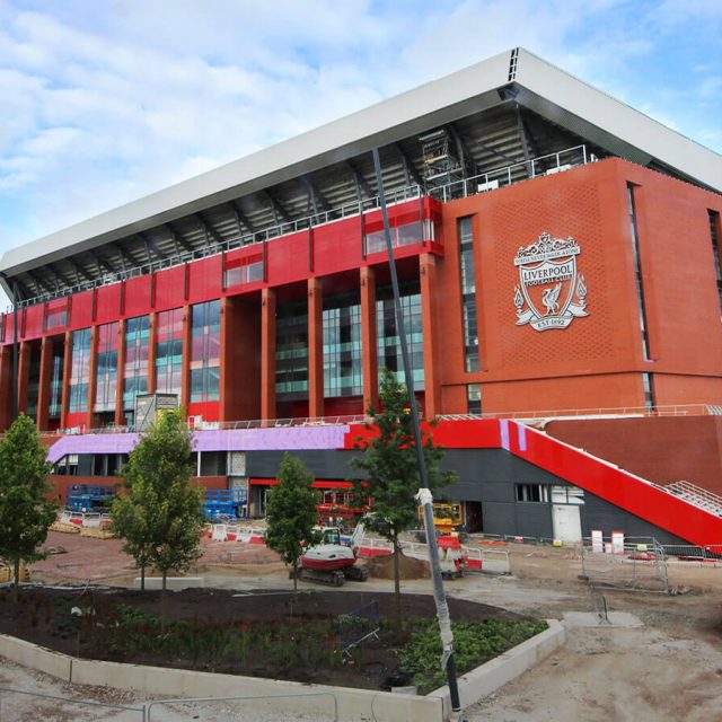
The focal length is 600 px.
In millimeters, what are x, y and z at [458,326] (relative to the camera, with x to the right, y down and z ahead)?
(7573, -2670, 46375)

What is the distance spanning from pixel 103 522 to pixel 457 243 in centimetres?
3403

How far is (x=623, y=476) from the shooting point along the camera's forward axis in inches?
1201

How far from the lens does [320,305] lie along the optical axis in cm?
5500

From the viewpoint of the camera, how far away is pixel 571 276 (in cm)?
4094

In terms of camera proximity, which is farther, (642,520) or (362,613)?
(642,520)

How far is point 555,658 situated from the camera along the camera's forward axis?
47.8 ft

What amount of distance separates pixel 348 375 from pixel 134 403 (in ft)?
85.7

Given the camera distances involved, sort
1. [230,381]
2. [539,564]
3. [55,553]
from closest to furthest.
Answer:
[539,564]
[55,553]
[230,381]

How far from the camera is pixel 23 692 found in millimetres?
12000

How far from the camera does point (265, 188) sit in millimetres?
61562

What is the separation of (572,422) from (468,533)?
9267 millimetres

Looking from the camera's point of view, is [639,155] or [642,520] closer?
[642,520]

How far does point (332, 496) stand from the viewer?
44.2 m

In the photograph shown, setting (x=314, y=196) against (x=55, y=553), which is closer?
(x=55, y=553)

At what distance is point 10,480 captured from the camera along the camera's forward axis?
71.2 ft

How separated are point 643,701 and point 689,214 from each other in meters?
41.2

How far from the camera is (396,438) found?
56.5 ft

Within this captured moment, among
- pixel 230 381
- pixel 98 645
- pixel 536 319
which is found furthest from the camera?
pixel 230 381

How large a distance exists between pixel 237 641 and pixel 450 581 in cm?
1281

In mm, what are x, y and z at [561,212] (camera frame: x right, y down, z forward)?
(14012, -10381, 41812)

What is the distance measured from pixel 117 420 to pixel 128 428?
21.3 feet

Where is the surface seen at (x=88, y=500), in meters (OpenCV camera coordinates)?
(-24.58, 12.57, 53.91)
